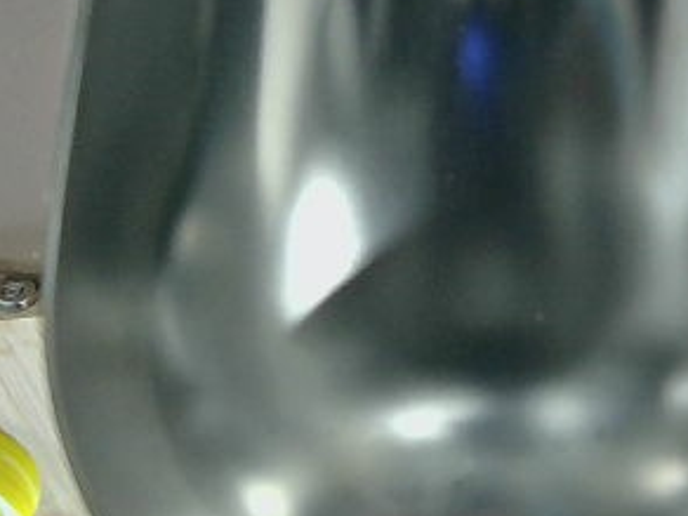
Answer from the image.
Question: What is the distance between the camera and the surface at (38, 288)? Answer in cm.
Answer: 39.5 centimeters

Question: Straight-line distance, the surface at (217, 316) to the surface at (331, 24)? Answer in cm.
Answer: 3.4 centimeters

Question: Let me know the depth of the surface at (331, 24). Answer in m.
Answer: 0.116 meters

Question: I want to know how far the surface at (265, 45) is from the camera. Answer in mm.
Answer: 116 millimeters

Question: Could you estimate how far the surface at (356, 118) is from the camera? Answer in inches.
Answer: 4.4 inches

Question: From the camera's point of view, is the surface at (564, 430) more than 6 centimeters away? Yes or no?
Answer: yes

